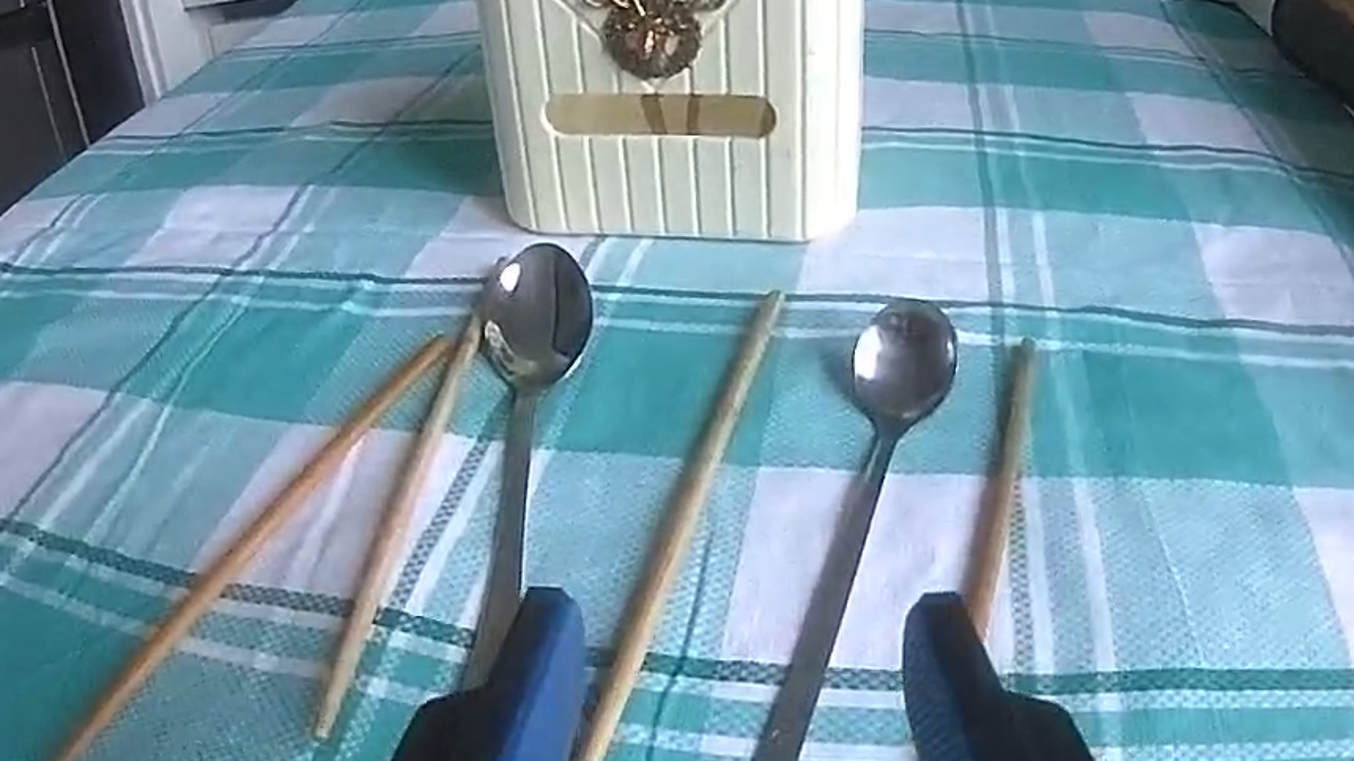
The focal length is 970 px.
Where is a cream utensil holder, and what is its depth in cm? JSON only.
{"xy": [662, 87], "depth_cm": 38.2}
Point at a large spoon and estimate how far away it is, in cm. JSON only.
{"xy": [907, 350], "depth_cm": 32.3}
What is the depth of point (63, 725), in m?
0.215
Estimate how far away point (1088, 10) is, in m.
0.704
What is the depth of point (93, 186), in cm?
52.1
